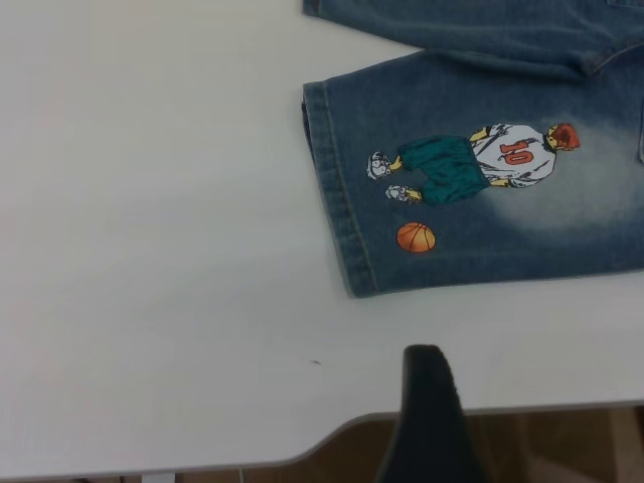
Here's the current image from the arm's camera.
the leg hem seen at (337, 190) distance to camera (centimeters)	43.5
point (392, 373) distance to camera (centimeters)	36.6
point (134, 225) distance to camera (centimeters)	42.9
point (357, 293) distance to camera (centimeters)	39.4
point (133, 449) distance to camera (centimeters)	34.9
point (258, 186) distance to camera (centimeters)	44.1
